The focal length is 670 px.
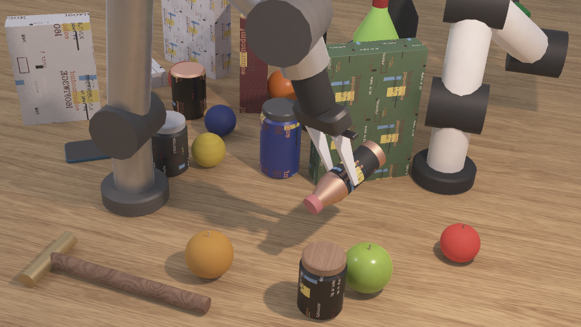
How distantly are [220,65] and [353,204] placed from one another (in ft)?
1.90

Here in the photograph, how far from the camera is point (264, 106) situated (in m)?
1.24

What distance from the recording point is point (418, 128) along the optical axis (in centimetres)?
148.1

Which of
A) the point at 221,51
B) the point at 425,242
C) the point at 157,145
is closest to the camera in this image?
the point at 425,242

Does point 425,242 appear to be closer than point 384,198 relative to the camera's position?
Yes

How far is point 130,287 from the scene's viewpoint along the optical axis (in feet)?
3.30

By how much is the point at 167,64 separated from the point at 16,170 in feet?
1.77

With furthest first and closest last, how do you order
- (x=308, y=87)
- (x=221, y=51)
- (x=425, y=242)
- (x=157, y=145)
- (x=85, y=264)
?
(x=221, y=51) > (x=157, y=145) > (x=425, y=242) > (x=85, y=264) > (x=308, y=87)

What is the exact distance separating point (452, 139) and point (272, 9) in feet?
1.73

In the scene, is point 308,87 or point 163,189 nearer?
point 308,87

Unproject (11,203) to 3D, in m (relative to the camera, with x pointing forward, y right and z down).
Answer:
(1.192, -0.493, 0.071)

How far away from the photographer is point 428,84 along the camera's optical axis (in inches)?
65.61

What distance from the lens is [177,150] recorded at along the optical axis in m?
1.25

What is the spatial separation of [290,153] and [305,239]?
0.19 metres

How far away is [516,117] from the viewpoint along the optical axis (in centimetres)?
154.1

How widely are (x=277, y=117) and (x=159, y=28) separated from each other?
814 mm

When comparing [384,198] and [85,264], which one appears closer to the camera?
[85,264]

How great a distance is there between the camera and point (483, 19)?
112.5cm

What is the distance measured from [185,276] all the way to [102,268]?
0.12m

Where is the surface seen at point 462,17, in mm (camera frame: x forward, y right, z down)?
(1135, 289, -245)

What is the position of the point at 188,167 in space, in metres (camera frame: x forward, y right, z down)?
(1.299, -0.197, 0.008)

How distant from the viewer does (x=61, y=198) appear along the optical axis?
121.1 cm

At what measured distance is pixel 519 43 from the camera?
1242 millimetres
